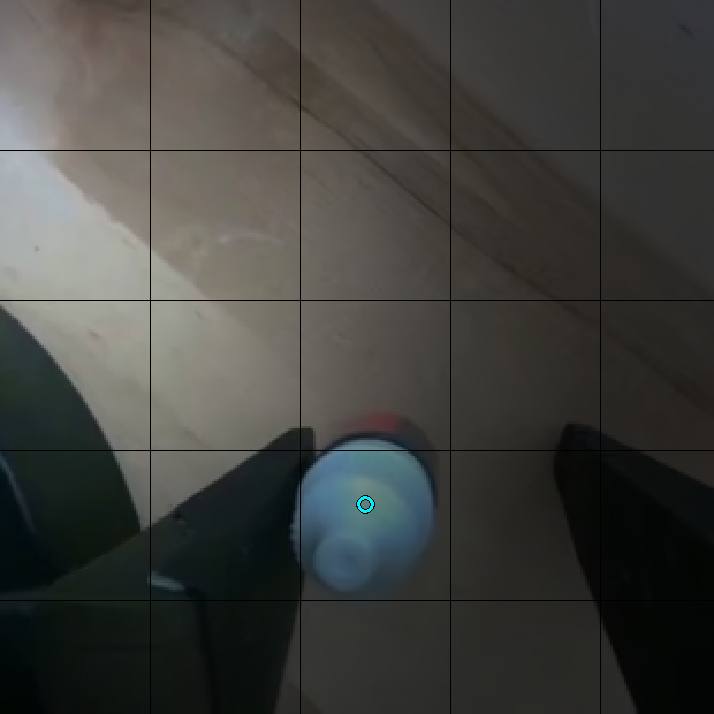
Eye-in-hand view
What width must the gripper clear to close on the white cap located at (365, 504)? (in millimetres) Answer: 16 mm or so.
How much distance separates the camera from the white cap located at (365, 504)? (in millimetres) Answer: Around 73 mm.
